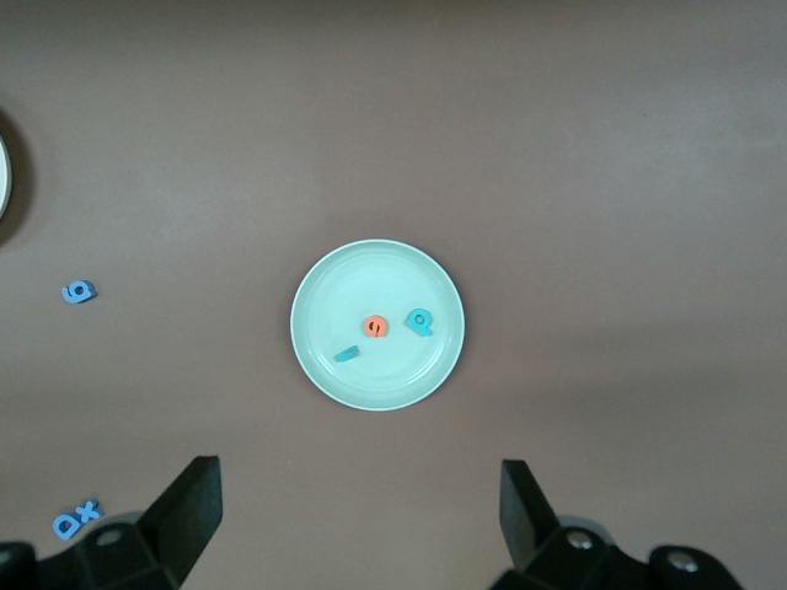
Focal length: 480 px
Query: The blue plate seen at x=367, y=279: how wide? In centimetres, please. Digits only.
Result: 19.9
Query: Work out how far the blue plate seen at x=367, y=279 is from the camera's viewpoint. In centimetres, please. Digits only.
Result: 55.7
